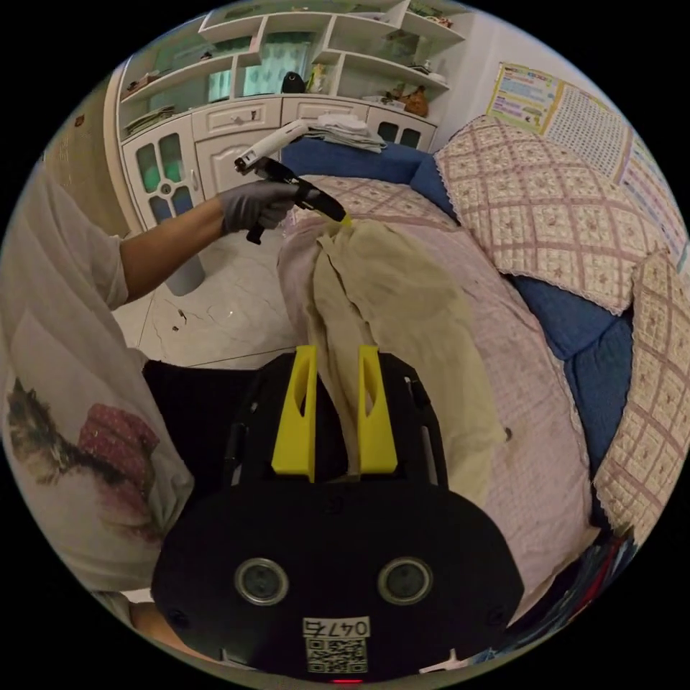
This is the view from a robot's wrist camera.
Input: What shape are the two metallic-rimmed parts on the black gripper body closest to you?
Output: They are round.
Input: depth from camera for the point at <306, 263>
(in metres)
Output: I'd say 0.453m.
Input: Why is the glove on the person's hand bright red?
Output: It isn't red; it's grey.
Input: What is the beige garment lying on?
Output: A pale pink quilted cover.
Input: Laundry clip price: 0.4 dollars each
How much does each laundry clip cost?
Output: Each laundry clip costs 0.4 dollars.
